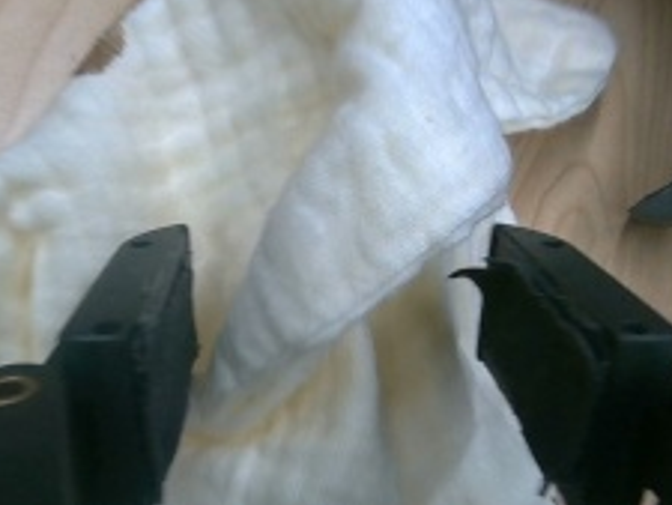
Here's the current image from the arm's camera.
estimated depth of the point at (401, 225):
8.3 centimeters
estimated depth of the point at (637, 375):
7.1 centimeters
estimated depth of the point at (117, 461):
6.9 centimeters
estimated depth of the point at (577, 94):
16.4 centimeters
